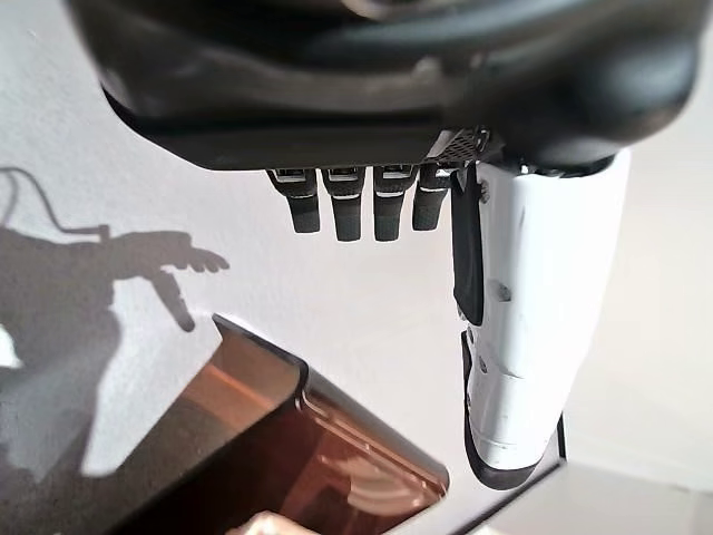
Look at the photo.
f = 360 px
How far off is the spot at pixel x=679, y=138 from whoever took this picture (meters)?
1.014 meters
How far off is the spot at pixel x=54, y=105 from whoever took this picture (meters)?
0.393 meters
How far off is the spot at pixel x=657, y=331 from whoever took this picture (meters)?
1.031 meters
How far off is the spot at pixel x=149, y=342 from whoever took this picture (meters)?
0.426 meters
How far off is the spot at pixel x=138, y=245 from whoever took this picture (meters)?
0.430 meters
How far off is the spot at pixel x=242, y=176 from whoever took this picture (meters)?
0.517 meters
